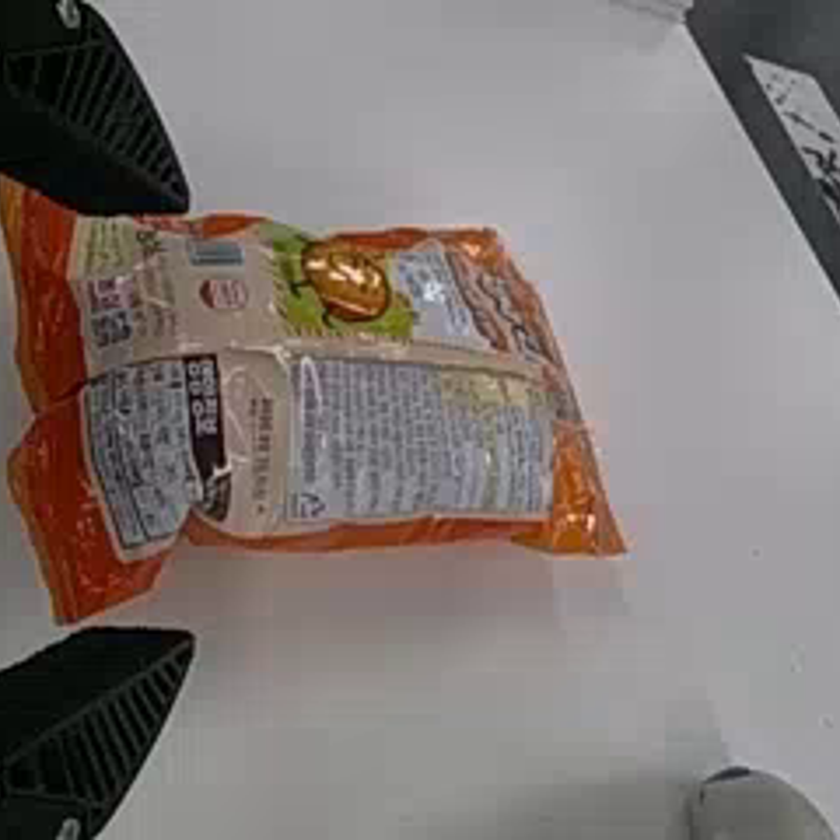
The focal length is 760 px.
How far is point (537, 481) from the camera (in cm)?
30.0
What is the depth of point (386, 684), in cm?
28.0
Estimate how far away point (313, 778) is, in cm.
25.3
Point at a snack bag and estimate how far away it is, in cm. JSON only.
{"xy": [327, 404], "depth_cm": 25.3}
